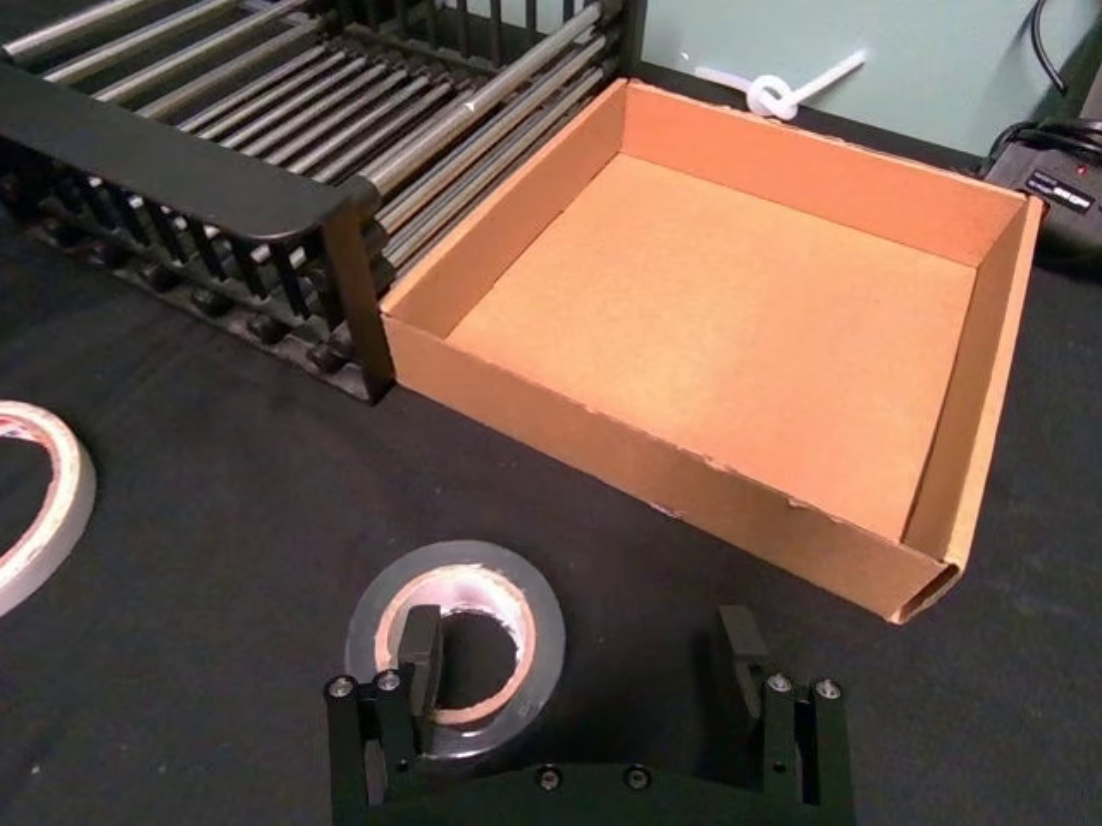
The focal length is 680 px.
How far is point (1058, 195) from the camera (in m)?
0.296
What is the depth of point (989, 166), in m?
0.306
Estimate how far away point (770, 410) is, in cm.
26.2
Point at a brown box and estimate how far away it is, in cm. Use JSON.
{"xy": [744, 317], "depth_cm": 29.3}
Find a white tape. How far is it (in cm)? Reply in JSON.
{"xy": [28, 563], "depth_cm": 21.2}
